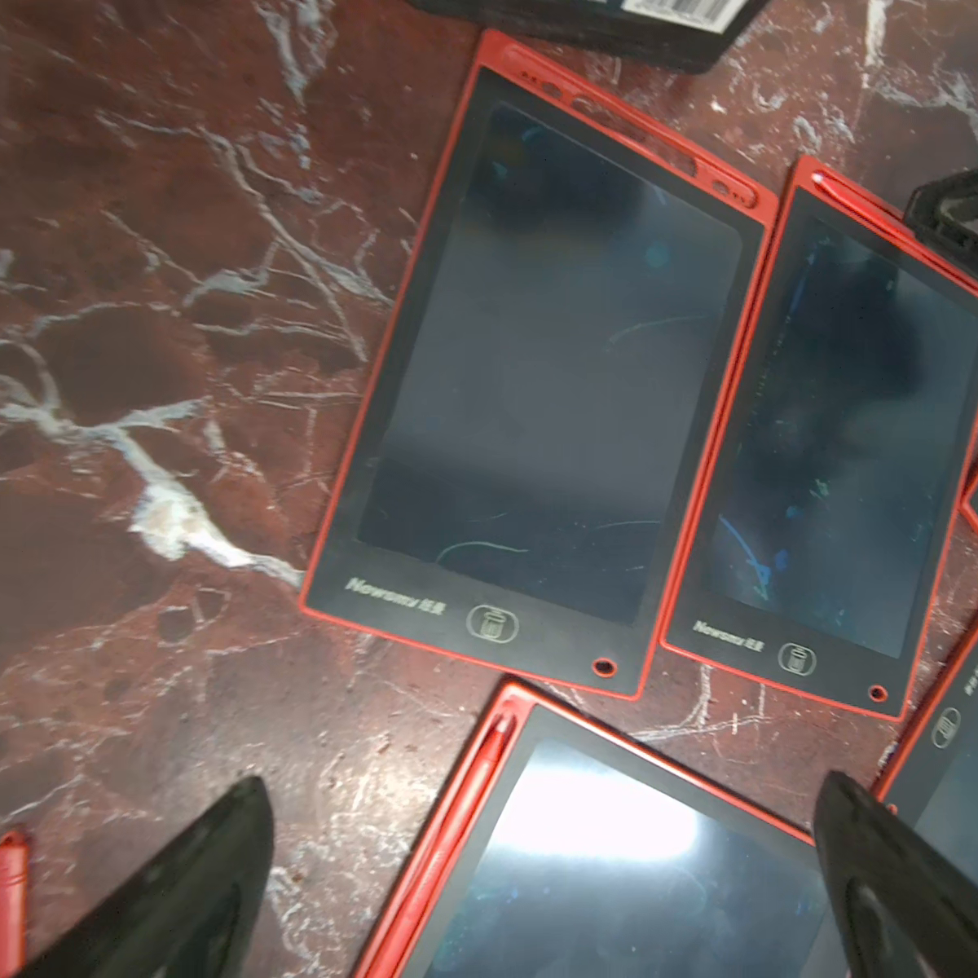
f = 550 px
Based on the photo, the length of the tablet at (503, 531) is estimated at twenty-two centimetres.
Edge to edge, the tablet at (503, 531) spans fourteen centimetres.
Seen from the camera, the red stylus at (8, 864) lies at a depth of eighteen centimetres.
